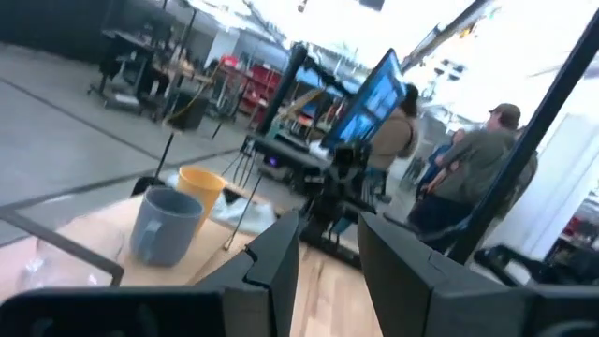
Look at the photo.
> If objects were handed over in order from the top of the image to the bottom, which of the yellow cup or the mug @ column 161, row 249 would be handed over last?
The mug.
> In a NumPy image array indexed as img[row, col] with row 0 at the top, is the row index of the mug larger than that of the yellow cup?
Yes.
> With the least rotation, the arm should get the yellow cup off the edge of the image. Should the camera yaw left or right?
Right.
